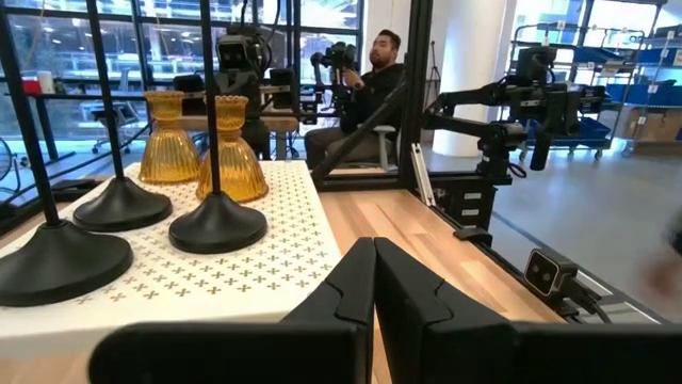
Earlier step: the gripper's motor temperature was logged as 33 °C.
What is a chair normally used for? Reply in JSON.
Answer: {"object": "chair", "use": "sitting on"}
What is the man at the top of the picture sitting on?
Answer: He is sitting on a chair.
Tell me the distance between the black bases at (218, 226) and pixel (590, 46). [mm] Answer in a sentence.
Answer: The direct distance between the black bases at (218, 226) and pixel (590, 46) works out to 5716 mm.
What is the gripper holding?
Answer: Nothing; its jaws are empty.
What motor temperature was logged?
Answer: The logged motor temperature was 33 °C.
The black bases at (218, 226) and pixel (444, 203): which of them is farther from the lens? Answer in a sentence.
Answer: Between the black bases at (218, 226) and pixel (444, 203), the more distant from the lens is pixel (444, 203).
